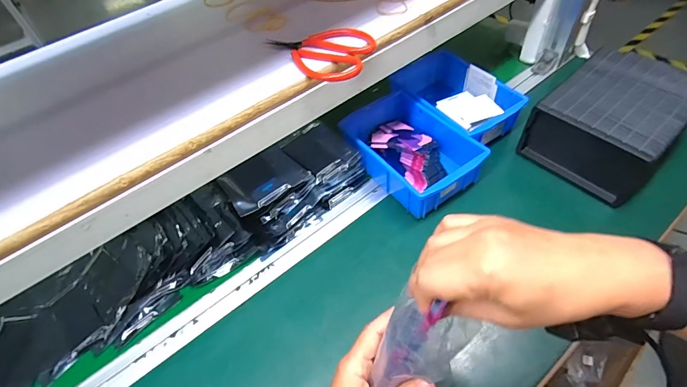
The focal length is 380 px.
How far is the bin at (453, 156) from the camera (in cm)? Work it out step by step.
Edge pixels: (369, 104), (457, 193)
True span parallel to the image plane ≈ 19.2 cm
Span in pixels = √((457 − 369)² + (193 − 104)²) = 125 px
Depth = focal length × true span / span in pixels = 380 × 19.2 / 125 = 58.4 cm
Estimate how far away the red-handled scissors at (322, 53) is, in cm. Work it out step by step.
Edge pixels: (267, 41), (376, 48)
True span parallel to the image plane ≈ 12.0 cm
Span in pixels = √((376 − 267)² + (48 − 41)²) = 109 px
Depth = focal length × true span / span in pixels = 380 × 12.0 / 109 = 41.8 cm
